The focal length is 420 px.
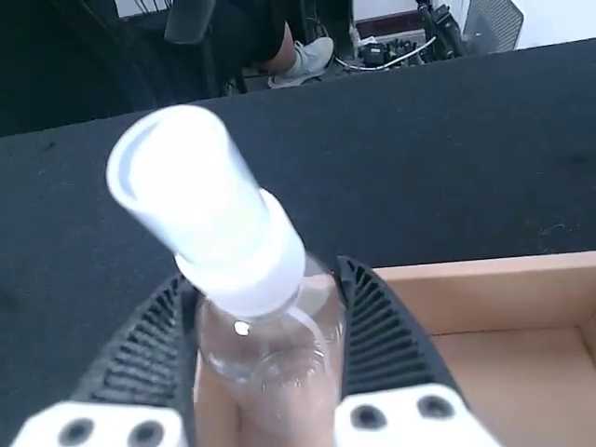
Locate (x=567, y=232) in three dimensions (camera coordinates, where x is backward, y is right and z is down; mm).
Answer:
(-212, 137, 7)

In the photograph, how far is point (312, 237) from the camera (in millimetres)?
234

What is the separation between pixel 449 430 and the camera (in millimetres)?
75

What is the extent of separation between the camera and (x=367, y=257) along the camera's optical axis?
0.221m

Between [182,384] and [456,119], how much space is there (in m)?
0.248

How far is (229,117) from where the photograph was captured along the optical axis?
1.026 ft

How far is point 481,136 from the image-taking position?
0.261 metres

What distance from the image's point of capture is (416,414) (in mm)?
77

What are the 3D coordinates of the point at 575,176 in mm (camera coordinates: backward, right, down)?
(-232, 155, -23)

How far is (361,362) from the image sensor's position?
92 mm

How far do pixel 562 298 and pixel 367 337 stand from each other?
0.114 m

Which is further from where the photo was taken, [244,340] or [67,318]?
[67,318]

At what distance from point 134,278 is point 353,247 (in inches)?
4.86

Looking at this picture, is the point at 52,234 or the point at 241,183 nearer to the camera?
the point at 241,183

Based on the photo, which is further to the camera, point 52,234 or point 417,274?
point 52,234

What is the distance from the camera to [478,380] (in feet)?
0.577

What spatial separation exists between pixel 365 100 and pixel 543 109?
4.39 inches

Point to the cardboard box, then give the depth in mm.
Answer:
[494,358], 180 mm

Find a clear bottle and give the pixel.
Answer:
[264, 358]
